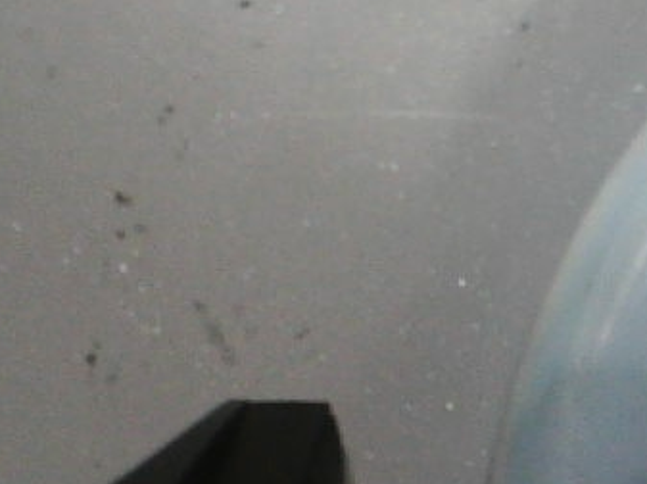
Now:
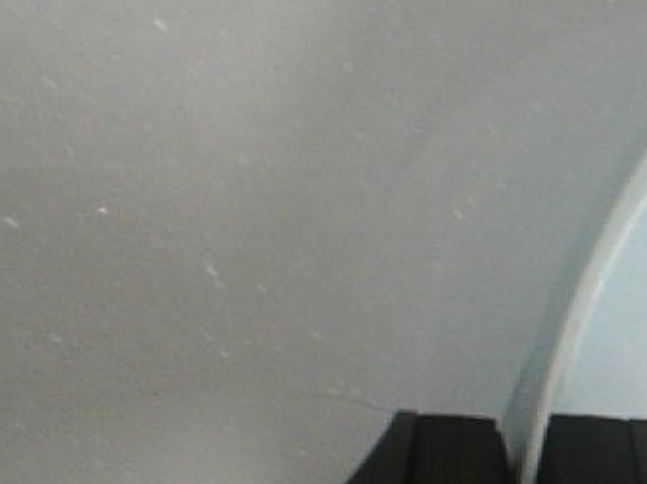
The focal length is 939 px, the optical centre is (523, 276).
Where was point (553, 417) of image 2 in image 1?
on the gripper
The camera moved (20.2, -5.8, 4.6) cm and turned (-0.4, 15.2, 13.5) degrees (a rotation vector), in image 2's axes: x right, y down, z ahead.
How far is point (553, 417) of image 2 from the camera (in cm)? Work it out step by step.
Match in image 1: it moves with the camera, so can't triangulate
Depth by eye ≈ 11.5 cm
